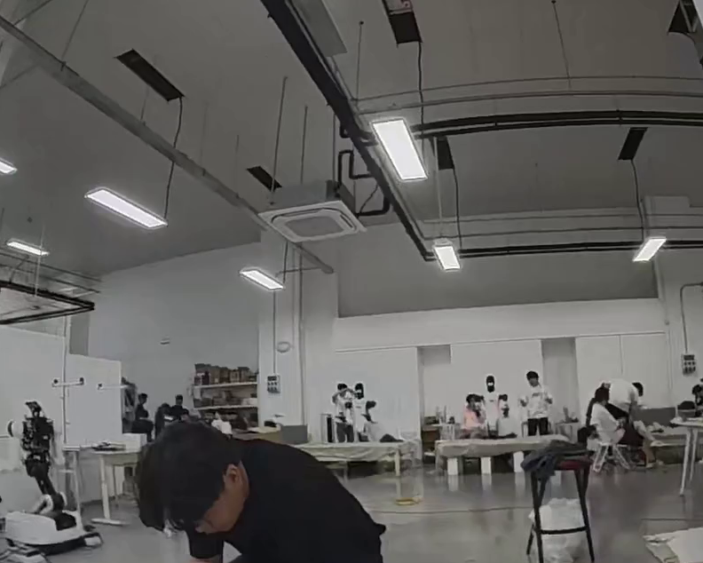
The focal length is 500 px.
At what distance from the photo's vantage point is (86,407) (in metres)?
5.151

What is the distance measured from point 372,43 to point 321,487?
580.2 cm

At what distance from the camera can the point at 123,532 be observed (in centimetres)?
397.4

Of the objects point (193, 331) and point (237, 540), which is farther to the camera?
point (193, 331)

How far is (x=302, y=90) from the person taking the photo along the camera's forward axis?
663.8 cm

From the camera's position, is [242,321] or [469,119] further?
[242,321]

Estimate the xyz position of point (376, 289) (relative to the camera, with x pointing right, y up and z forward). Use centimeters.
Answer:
(43.5, -12.7, 884.0)

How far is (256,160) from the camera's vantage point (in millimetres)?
8339

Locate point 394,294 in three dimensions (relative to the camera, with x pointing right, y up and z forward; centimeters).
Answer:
(73.6, -21.7, 873.3)

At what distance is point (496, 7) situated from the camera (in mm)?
5114

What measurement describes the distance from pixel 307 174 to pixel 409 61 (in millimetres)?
3160

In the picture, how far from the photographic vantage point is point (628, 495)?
4186 mm

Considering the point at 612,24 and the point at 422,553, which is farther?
the point at 612,24

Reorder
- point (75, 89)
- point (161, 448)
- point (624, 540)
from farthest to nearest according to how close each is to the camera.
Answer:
point (75, 89) > point (624, 540) > point (161, 448)

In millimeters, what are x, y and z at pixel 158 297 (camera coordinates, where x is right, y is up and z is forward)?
(-3857, -186, 9789)

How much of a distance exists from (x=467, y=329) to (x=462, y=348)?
320 mm

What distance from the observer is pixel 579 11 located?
4960 millimetres

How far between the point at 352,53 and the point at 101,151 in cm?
401.9

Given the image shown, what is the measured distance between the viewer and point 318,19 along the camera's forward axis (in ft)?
17.834

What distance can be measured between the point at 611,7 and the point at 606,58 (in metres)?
0.883

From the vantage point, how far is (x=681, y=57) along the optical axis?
5217mm

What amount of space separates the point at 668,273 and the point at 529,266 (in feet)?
8.016

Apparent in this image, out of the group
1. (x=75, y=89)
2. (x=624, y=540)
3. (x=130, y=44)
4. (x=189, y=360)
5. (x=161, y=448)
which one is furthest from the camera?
(x=189, y=360)
